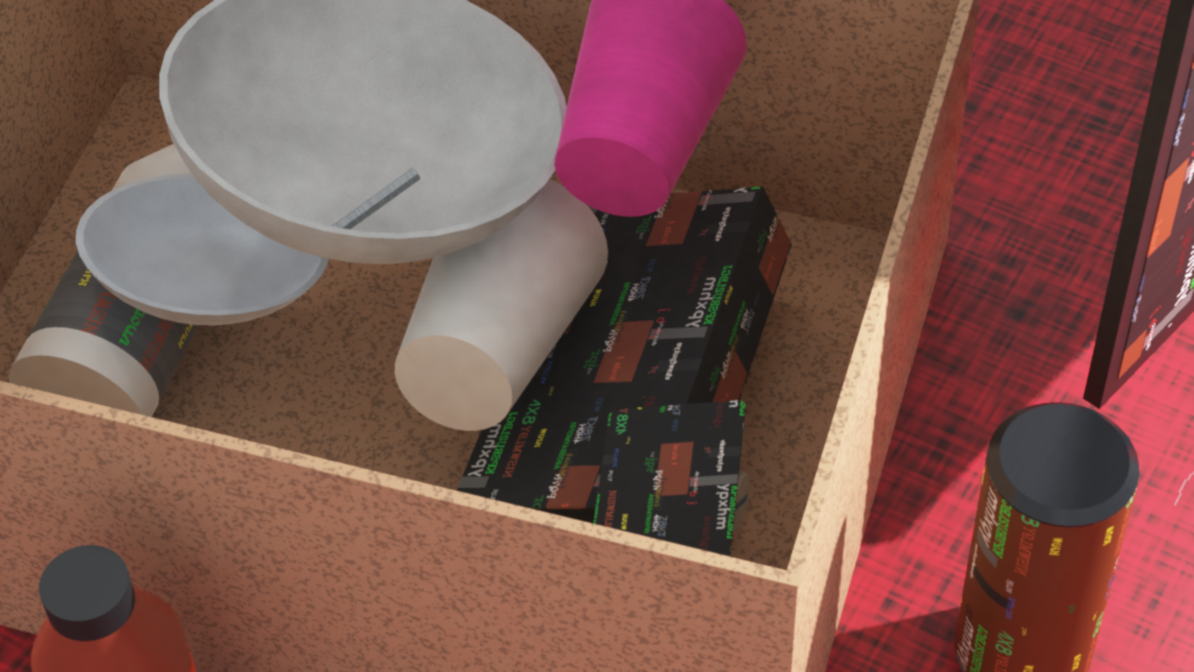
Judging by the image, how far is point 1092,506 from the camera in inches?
32.68

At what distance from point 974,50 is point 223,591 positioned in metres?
0.472

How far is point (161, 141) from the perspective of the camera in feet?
3.695

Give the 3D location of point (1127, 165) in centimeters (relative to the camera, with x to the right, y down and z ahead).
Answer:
(24.2, -7.8, 110.5)

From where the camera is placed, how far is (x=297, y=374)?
1039mm

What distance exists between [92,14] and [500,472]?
1.024 feet

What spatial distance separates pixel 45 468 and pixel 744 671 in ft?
0.844

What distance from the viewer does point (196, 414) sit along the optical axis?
3.371 feet

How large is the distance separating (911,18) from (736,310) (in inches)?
5.41

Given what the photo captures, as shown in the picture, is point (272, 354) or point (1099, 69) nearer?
point (272, 354)

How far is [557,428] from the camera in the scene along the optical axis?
3.151 feet

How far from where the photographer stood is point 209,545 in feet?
2.842

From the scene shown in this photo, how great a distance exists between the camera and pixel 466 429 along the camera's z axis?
94.1 centimetres

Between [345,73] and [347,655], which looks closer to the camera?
[347,655]

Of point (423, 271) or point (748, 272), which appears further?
point (423, 271)

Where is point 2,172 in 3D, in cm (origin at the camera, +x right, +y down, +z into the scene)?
(-25.7, -7.1, 104.9)

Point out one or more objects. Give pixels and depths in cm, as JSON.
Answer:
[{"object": "card", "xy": [673, 473], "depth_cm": 90.0}]

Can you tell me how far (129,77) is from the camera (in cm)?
115.3
